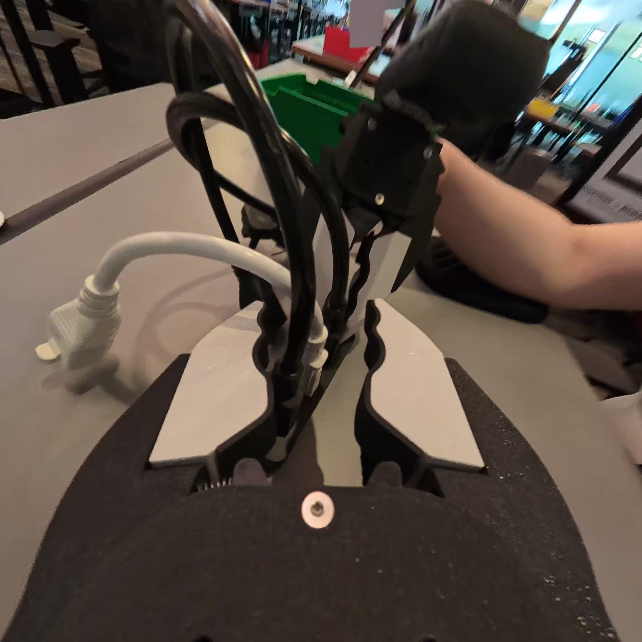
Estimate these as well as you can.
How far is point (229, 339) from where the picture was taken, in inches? about 3.9 in
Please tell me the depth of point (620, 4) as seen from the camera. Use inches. about 146.1 in
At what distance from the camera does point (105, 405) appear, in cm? about 16.5 cm
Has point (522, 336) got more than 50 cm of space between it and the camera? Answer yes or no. no
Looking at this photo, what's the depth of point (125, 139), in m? about 0.385 m
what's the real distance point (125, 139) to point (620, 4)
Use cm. about 687.8 cm
